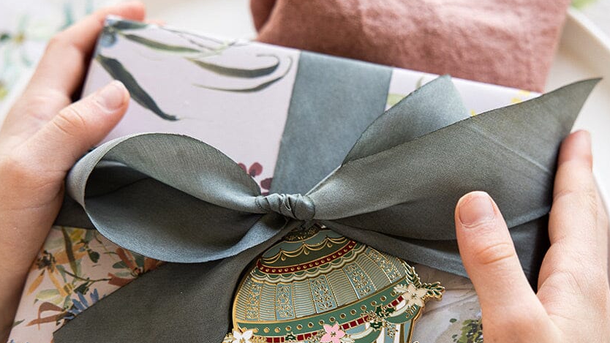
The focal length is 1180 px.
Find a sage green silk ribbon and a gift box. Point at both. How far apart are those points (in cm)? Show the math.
Sage green silk ribbon: pixel (244, 224), depth ~ 40.4 cm
Gift box: pixel (252, 138), depth ~ 42.3 cm
Offset in the image plane ~ 3.1 cm
Depth offset = 42.3 - 40.4 = 1.9 cm
Distance = sqrt(offset in the image plane**2 + depth offset**2) = sqrt(3.1**2 + 1.9**2) = 3.6 cm
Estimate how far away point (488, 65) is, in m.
0.455
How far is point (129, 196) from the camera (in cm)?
41.2
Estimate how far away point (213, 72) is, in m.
0.428
